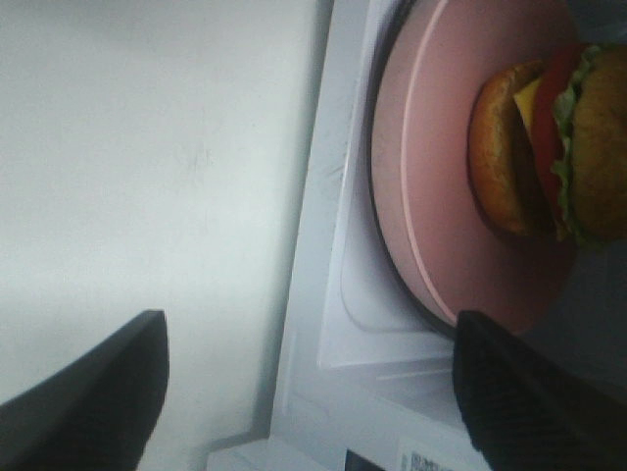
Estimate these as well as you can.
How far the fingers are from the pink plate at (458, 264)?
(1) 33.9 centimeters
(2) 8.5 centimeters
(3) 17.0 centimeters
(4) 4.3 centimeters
(3)
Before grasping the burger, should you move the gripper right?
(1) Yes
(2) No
(1)
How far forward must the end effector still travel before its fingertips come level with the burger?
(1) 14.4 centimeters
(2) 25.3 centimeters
(1)
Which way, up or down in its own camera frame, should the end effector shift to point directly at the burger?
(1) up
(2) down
(1)
